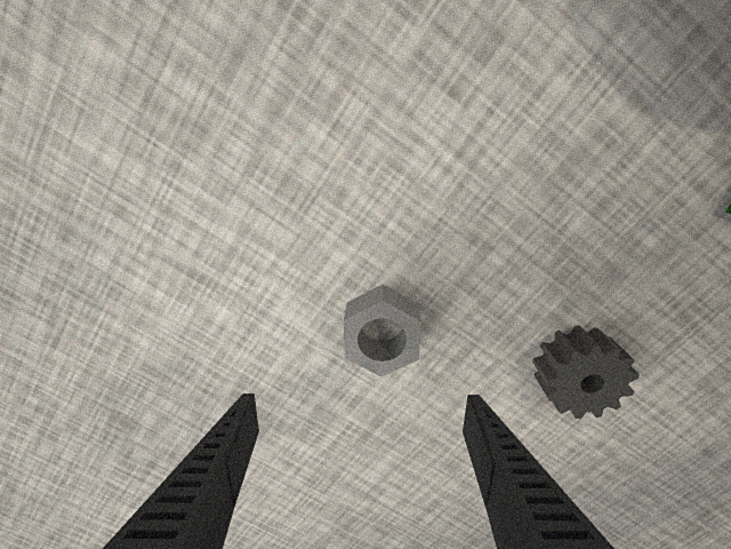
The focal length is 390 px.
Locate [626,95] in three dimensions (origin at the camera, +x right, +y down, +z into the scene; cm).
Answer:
(11.4, -7.8, 17.0)

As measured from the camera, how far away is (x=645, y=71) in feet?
0.545

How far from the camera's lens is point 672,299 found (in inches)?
8.04

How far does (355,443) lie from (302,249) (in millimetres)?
132

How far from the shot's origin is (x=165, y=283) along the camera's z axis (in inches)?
8.32

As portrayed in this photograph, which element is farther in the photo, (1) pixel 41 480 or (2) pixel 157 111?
(1) pixel 41 480

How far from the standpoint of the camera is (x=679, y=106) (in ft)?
0.560

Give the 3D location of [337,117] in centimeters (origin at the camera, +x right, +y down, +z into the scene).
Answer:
(-1.3, -7.2, 17.7)

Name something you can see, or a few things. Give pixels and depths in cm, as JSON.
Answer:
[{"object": "gear", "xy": [579, 363], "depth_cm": 19.7}, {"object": "nut", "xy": [384, 350], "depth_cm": 21.0}]

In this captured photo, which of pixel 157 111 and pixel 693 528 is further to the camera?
pixel 693 528

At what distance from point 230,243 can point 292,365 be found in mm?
80

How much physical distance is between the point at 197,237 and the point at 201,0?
0.104 metres

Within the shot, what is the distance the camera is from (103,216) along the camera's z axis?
0.199m

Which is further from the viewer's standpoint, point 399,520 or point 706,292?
point 399,520

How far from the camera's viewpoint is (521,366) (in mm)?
223

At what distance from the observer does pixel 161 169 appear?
7.43 inches

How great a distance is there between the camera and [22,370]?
236mm

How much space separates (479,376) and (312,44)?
0.628 feet
